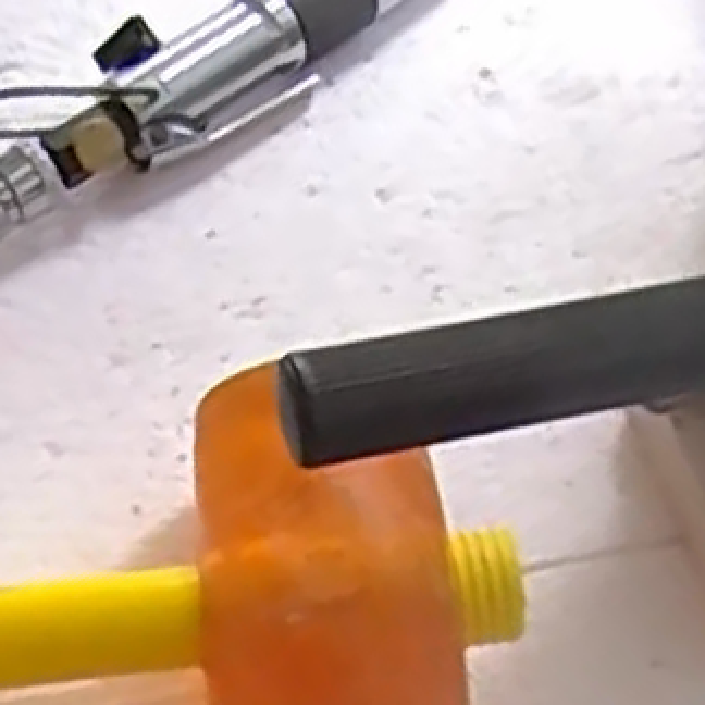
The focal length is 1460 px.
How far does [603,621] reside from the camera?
16.51 inches

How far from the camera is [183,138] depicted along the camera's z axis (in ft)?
1.572

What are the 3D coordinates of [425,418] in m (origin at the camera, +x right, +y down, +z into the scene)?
(0.015, 0.014, 0.310)

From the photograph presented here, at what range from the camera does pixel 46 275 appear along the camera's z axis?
45.9 cm

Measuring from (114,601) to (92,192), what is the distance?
157mm

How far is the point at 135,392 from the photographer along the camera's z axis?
0.437m

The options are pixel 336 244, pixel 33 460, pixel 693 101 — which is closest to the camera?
pixel 33 460

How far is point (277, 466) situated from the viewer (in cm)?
36.1

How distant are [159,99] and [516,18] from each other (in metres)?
0.149

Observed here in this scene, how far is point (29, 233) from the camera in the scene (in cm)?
46.1

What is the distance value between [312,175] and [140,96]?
0.065 metres

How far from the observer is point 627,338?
1.045ft

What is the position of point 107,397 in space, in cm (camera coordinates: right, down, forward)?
(-7.4, 1.3, 43.5)

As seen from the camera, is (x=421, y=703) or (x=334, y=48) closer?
(x=421, y=703)

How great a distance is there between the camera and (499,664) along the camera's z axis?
1.342 ft

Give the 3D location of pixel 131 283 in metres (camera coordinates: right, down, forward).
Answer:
(-0.070, -0.022, 0.459)

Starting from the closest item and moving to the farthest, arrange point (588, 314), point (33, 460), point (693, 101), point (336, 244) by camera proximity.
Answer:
point (588, 314), point (33, 460), point (336, 244), point (693, 101)

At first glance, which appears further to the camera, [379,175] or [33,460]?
[379,175]

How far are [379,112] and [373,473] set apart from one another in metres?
0.188

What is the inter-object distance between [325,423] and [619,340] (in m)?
0.067

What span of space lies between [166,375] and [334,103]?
125mm

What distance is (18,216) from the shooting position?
456 millimetres

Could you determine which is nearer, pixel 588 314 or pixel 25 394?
pixel 588 314
